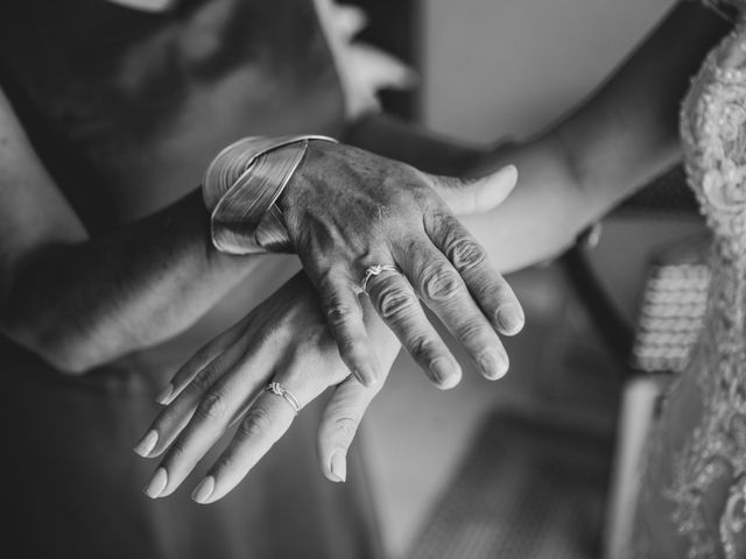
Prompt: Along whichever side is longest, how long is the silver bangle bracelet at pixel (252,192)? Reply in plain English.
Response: Measured end to end, the silver bangle bracelet at pixel (252,192) is approximately 7.0 centimetres.

